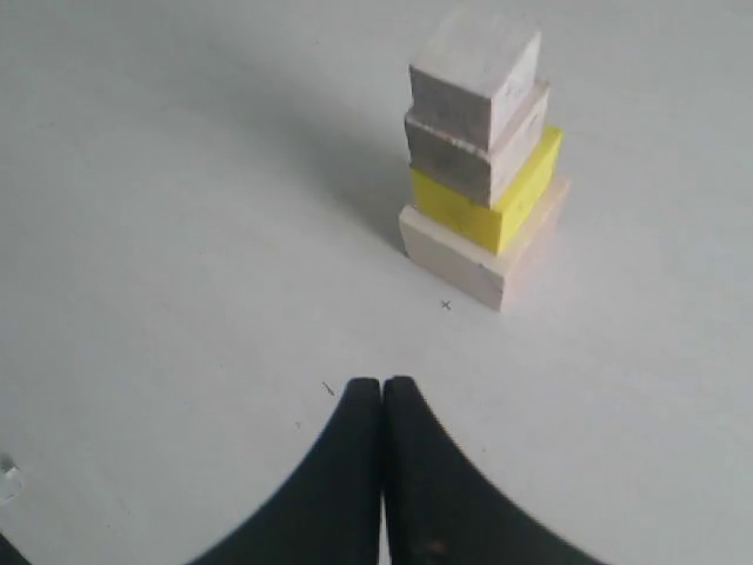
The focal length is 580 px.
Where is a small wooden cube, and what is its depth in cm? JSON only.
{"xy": [474, 70], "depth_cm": 22.9}
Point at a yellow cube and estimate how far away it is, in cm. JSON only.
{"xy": [492, 226], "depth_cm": 32.1}
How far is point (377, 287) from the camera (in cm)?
44.8
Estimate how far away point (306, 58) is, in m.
0.535
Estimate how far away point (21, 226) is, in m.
0.525
